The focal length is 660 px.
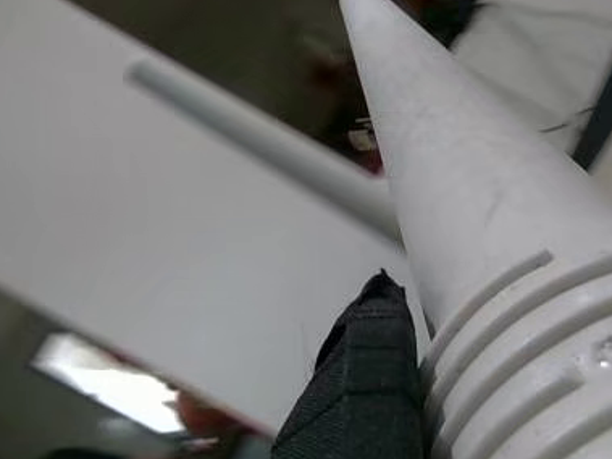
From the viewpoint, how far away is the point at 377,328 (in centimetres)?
8.0

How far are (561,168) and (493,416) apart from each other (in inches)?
1.77

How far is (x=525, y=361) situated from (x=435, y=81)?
0.269ft

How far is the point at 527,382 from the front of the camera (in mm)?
67

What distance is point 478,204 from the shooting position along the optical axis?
3.69 inches

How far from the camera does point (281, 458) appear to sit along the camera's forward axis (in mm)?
74

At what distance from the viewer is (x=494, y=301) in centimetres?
7.0

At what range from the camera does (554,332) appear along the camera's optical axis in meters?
0.067

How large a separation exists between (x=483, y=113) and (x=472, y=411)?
66mm

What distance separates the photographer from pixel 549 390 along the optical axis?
6.7 cm

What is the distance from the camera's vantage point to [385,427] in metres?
0.067

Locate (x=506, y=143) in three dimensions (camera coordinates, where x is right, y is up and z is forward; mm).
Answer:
(34, 14, 106)

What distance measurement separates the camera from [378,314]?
0.085 metres

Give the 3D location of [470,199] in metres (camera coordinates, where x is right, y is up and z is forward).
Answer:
(0.025, 0.004, 0.096)

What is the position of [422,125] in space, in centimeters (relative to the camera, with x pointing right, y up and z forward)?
(2.2, 2.0, 12.2)
